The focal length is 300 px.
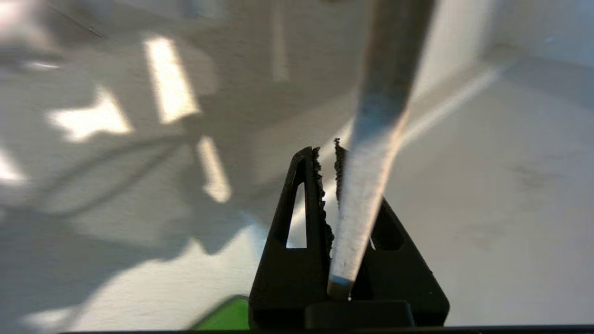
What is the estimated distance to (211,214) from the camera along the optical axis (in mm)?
283

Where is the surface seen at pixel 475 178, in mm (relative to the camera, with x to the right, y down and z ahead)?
(182, 11, 303)

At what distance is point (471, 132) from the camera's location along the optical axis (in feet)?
1.20

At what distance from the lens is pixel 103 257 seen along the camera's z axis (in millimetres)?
230

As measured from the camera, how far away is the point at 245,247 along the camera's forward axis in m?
0.34

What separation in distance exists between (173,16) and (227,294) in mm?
307

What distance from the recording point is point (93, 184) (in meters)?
0.20

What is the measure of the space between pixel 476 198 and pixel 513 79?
31.2cm

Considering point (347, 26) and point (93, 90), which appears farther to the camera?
point (347, 26)

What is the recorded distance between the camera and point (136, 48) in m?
0.18

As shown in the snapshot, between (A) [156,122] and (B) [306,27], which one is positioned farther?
(B) [306,27]

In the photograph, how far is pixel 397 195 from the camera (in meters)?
0.31

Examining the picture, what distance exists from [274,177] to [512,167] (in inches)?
9.71

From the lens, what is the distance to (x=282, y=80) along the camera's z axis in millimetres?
261

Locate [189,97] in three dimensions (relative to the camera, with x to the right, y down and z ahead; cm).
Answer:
(-7.7, -5.0, 21.3)

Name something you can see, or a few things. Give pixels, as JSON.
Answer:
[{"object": "board", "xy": [366, 185]}]

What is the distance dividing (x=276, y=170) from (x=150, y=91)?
0.15m

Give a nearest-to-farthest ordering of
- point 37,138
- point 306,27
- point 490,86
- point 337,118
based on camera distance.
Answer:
1. point 37,138
2. point 306,27
3. point 337,118
4. point 490,86
